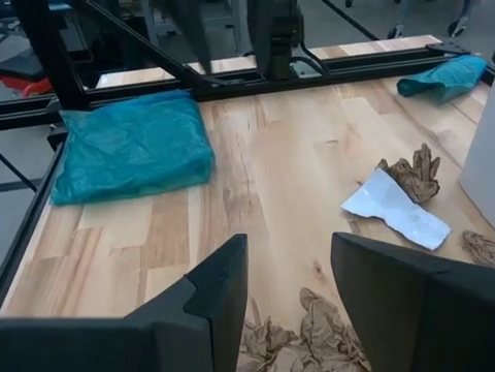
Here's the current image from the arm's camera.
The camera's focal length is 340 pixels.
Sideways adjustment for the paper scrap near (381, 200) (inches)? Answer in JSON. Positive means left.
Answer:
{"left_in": -5}
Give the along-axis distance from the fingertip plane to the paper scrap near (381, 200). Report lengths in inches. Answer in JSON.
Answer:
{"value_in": 10}
